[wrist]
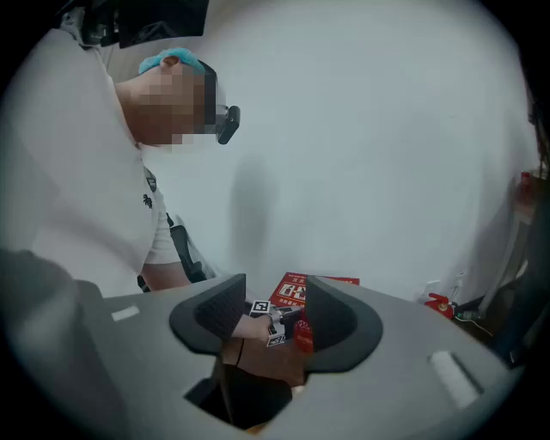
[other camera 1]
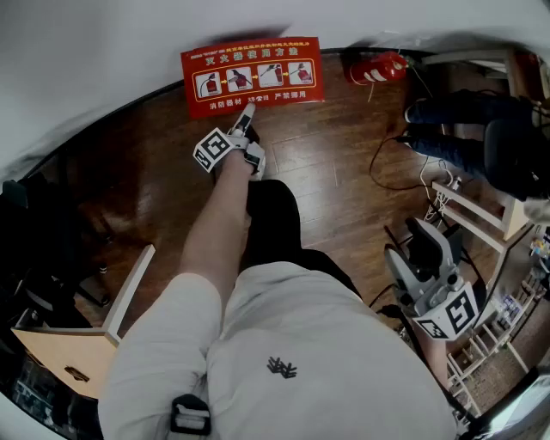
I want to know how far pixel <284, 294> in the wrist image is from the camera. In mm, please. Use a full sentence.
The z-distance from the camera to pixel <284, 294> in the wrist image is 590 mm.
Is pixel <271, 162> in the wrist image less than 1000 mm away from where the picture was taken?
yes
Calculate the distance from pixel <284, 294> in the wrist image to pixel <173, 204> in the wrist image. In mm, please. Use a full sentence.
Pixel <284, 294> in the wrist image and pixel <173, 204> in the wrist image are 1192 mm apart.
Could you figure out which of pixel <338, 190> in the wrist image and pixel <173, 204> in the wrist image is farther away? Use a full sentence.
Measured from the camera, the farther of pixel <338, 190> in the wrist image and pixel <173, 204> in the wrist image is pixel <173, 204> in the wrist image.
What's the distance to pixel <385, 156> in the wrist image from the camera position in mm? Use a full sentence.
Pixel <385, 156> in the wrist image is at a depth of 395 mm.
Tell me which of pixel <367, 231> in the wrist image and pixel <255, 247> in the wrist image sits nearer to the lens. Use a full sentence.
From the camera's viewpoint, the closer of pixel <367, 231> in the wrist image and pixel <255, 247> in the wrist image is pixel <367, 231> in the wrist image.
